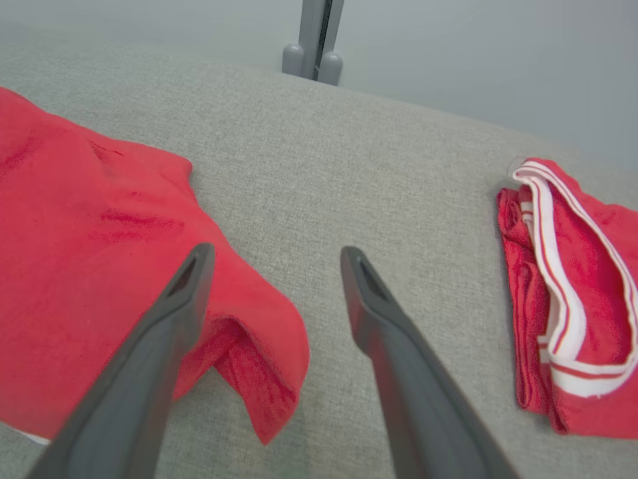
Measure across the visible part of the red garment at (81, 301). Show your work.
True size ~ 17.0 cm
Edges: (31, 433), (143, 145)
Size in pixels = sqrt((143 - 31)**2 + (433 - 145)**2) = 309 px
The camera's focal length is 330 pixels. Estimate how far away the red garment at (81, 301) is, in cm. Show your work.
Depth = focal length * true size / size in pixels = 330 * 17.0 / 309 = 18.2 cm
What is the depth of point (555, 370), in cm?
16.3
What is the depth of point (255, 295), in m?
0.16
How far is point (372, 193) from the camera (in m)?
0.25
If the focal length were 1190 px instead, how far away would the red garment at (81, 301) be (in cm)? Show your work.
Depth = focal length * true size / size in pixels = 1190 * 17.0 / 309 = 65.5 cm
